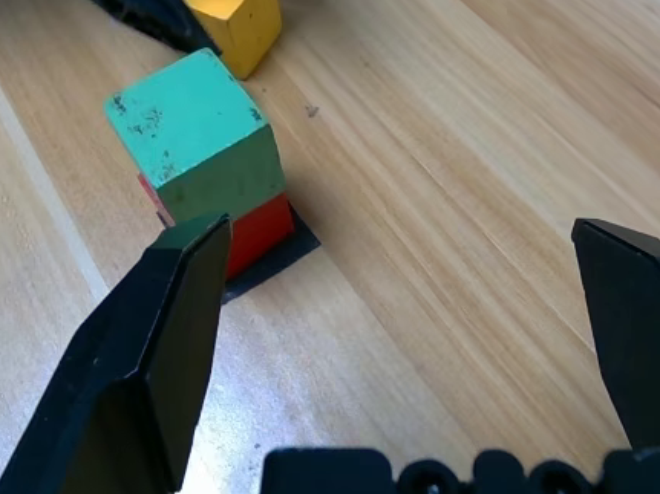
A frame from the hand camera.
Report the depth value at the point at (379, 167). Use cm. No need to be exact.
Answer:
It's roughly 27 cm from the lens.
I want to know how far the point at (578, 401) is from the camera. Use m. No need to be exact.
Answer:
Its depth is about 0.21 m.
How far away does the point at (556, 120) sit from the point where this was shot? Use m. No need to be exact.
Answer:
That's 0.27 m.
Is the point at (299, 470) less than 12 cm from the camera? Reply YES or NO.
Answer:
YES
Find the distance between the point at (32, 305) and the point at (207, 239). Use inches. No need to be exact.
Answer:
7 in or so.
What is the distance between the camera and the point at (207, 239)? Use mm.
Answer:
113 mm, roughly.
